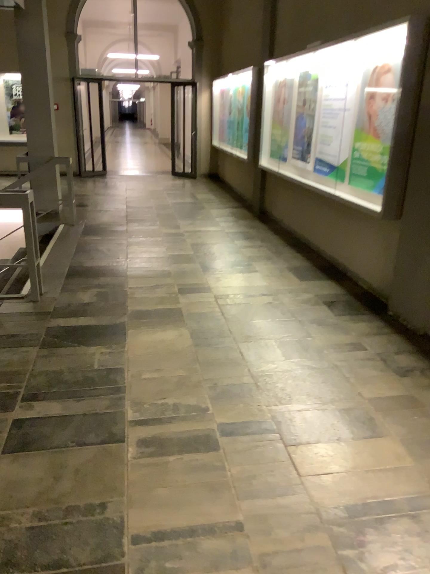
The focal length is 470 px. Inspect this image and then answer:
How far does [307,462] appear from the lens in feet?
7.27

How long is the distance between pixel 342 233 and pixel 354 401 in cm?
243

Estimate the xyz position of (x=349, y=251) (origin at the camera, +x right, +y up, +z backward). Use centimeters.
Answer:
(134, 29, -471)

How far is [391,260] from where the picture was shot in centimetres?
391

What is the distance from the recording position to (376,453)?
2.29m

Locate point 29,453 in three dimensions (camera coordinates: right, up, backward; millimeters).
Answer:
(-864, -803, -2211)

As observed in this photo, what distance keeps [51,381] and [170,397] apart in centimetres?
72

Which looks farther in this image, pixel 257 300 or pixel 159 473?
pixel 257 300

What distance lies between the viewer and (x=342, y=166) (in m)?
4.62

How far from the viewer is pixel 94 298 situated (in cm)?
401

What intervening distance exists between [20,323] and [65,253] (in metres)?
1.54

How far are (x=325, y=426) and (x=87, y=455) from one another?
3.94 feet

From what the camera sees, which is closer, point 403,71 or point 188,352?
point 188,352

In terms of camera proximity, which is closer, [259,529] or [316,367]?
[259,529]

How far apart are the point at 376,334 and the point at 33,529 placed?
264cm

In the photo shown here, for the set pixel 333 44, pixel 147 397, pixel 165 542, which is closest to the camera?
pixel 165 542

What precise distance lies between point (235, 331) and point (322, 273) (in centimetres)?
165

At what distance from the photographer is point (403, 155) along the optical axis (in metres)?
3.69

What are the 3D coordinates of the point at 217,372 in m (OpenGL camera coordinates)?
(0.02, -0.57, -2.96)

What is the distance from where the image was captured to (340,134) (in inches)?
186

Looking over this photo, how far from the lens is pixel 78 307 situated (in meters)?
3.83

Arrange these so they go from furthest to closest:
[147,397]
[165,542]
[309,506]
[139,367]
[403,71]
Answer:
[403,71], [139,367], [147,397], [309,506], [165,542]

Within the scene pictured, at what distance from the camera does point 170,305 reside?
3918 mm
